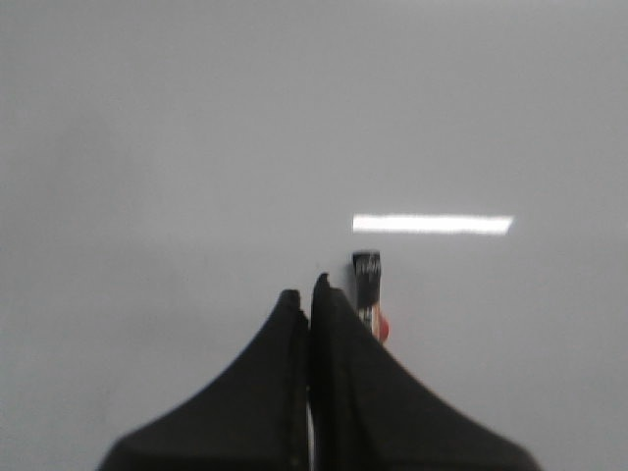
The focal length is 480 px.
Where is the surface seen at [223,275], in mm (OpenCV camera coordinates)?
(-77, 52, 405)

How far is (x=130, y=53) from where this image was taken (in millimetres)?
417

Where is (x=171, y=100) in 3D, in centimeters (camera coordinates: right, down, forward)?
(-12.3, -9.7, 41.4)

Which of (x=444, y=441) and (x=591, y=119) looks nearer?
(x=444, y=441)

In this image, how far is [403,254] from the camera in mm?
403

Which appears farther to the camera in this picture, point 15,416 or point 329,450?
point 15,416

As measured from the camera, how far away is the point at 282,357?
8.6 centimetres

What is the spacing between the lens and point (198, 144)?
0.411m

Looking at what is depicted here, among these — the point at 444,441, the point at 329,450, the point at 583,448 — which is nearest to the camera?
the point at 444,441

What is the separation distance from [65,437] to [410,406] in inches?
16.85

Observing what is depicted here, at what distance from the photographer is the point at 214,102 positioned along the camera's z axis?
1.357 feet

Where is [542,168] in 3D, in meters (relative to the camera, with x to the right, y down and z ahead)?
(0.190, -0.038, 0.404)

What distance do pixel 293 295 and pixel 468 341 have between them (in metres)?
0.320

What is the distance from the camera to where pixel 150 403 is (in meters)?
0.402

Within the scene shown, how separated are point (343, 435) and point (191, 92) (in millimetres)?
386

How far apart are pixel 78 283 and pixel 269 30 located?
10.56 inches

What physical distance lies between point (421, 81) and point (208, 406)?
0.386 meters

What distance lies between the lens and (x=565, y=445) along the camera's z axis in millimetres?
394

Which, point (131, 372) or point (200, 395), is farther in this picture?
point (131, 372)

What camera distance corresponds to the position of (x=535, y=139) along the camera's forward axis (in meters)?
0.406

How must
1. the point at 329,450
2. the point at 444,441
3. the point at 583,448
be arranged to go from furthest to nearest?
the point at 583,448, the point at 329,450, the point at 444,441

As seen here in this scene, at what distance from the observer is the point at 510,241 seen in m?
0.401

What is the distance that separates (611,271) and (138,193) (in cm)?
39.8
